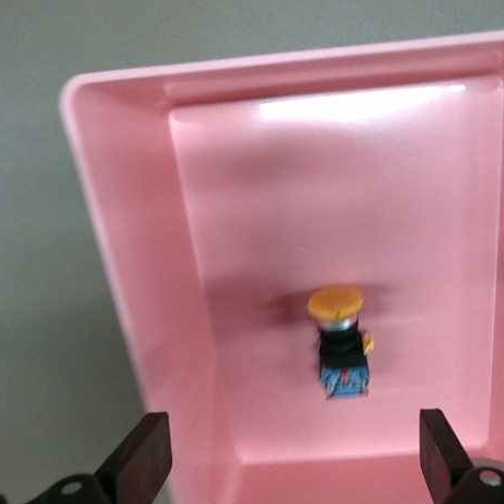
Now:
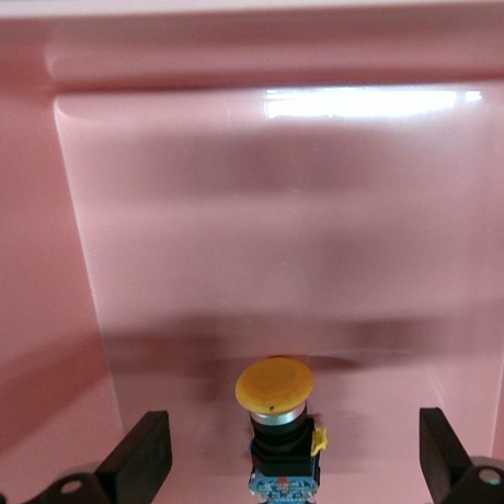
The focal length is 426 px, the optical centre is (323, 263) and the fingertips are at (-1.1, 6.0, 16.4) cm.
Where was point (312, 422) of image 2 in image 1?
[360, 333]
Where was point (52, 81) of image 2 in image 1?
[168, 98]
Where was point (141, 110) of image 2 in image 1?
[229, 115]
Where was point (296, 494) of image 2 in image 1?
[354, 384]
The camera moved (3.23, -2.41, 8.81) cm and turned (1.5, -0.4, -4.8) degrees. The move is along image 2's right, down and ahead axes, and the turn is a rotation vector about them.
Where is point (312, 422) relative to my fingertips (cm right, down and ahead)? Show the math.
Same point in image 1: (360, 333)
Lens distortion: small
Without the rotation = (360, 333) rotated by (-1.5, 0.4, 4.8) degrees = (357, 348)
Disparity in y = 348 − 422 = -74 px
Pixels from centre = 348 − 263 = 85 px
Depth = (focal length × move down − pixels from centre × move ahead) ÷ disparity = (426 × (-2.41) − 85 × 8.81) ÷ (-74) = (-1026.66 − 748.85) ÷ (-74) = -1775.51 ÷ (-74) = 24.0 cm
Right of the camera = (x − centre x) × depth ÷ focal length = (312 − 323) × 24.0 ÷ 426 = -0.6 cm
Down from the camera = (y − centre y) × depth ÷ focal length = (422 − 263) × 24.0 ÷ 426 = 9.0 cm
Offset = (right, down, depth) − fingertips = (-0.6, 9.0, 24.0) − (-1.1, 6.0, 16.4) = (0.5, 3.0, 7.6) cm
Between the fingers? no
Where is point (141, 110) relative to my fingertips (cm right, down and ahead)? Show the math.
Same point in image 1: (229, 115)
Lens distortion: small
Without the rotation = (229, 115) rotated by (-1.5, 0.4, 4.8) degrees = (245, 120)
Disparity in x = 245 − 141 = 104 px
Pixels from centre = 245 − 323 = -78 px
Depth = (focal length × move right − pixels from centre × move ahead) ÷ disparity = (426 × 3.23 − (-78) × 8.81) ÷ 104 = (1375.98 − (-687.18)) ÷ 104 = 2063.16 ÷ 104 = 19.8 cm
Right of the camera ≈ -8.6 cm
Down from the camera ≈ -7.3 cm
Offset = (right, down, depth) − fingertips = (-8.6, -7.3, 19.8) − (-1.1, 6.0, 16.4) = (-7.5, -13.3, 3.4) cm
Between the fingers? no
